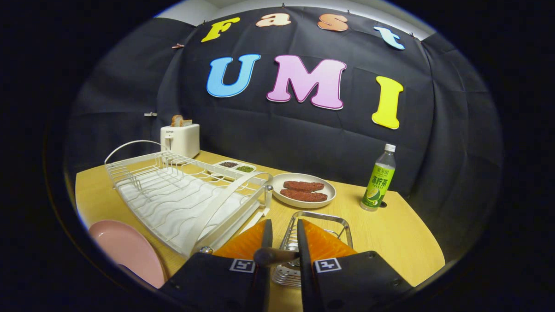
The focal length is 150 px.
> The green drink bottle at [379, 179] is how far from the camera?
Approximately 0.322 m.
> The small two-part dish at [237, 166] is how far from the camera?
Approximately 0.593 m.
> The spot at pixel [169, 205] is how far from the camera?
Approximately 0.257 m.
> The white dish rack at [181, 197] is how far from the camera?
Approximately 0.301 m.
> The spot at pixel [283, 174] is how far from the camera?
Approximately 0.522 m.
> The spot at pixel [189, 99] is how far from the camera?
Approximately 0.779 m.
